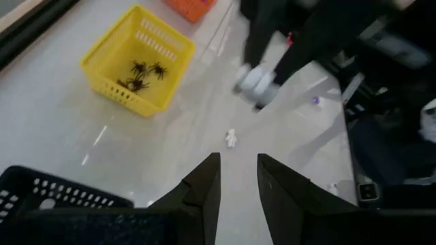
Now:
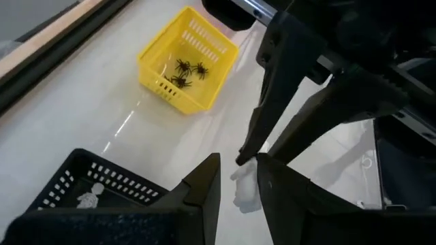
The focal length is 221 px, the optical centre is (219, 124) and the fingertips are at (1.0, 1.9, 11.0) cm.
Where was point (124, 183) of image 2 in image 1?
[75, 195]
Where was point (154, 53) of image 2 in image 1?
[103, 56]
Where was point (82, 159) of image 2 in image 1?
[21, 177]
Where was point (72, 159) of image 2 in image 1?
[6, 179]
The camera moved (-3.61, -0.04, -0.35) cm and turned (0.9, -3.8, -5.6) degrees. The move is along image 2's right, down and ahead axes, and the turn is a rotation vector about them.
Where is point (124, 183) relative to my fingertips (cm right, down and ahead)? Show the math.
Match in image 1: (75, 195)
Lens distortion: small
Corrected for the turn = (75, 195) rotated by (-0.9, 3.8, 5.6) degrees = (88, 183)
Disparity in x = 88 − 124 = -36 px
Pixels from centre = 88 − 219 = -131 px
Depth = (focal length × move right − pixels from centre × move ahead) ÷ disparity = (221 × (-3.61) − (-131) × (-0.35)) ÷ (-36) = (-797.81 − 45.85) ÷ (-36) = -843.66 ÷ (-36) = 23.4 cm
Right of the camera ≈ -10.2 cm
Down from the camera ≈ 6.3 cm
From the fingertips = (right, down, depth) − fingertips = (-10.2, 6.3, 23.4) − (1.0, 1.9, 11.0) = (-11.2, 4.4, 12.4) cm
Between the fingers? no
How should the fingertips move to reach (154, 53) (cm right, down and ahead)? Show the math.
Match in image 1: (103, 56)
Lens distortion: small
Corrected for the turn = (103, 56) rotated by (-0.9, 3.8, 5.6) degrees = (128, 52)
Disparity in x = 128 − 154 = -26 px
Pixels from centre = 128 − 219 = -91 px
Depth = (focal length × move right − pixels from centre × move ahead) ÷ disparity = (221 × (-3.61) − (-91) × (-0.35)) ÷ (-26) = (-797.81 − 31.85) ÷ (-26) = -829.66 ÷ (-26) = 31.9 cm
Right of the camera = (x − centre x) × depth ÷ focal length = (154 − 219) × 31.9 ÷ 221 = -9.4 cm
Down from the camera = (y − centre y) × depth ÷ focal length = (53 − 124) × 31.9 ÷ 221 = -10.2 cm
From the fingertips = (right, down, depth) − fingertips = (-9.4, -10.2, 31.9) − (1.0, 1.9, 11.0) = (-10.4, -12.1, 20.9) cm
Between the fingers? no
